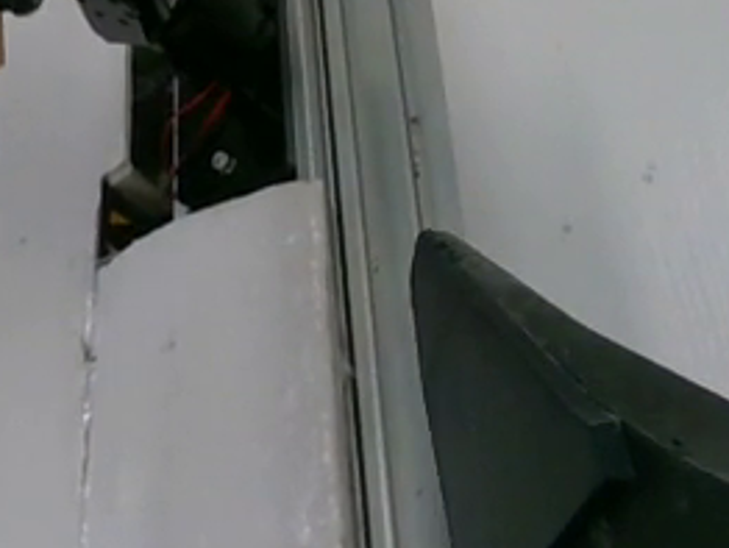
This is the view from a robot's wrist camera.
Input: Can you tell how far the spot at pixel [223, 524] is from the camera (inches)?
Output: Approx. 19.8 in
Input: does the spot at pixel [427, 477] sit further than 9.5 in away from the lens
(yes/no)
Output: Yes
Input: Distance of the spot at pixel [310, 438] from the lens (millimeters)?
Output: Approx. 494 mm
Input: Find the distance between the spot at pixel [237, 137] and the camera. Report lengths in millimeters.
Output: Approx. 580 mm
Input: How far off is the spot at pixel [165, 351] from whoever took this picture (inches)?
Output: Approx. 21.9 in
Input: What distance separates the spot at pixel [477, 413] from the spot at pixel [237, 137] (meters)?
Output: Approx. 0.479 m
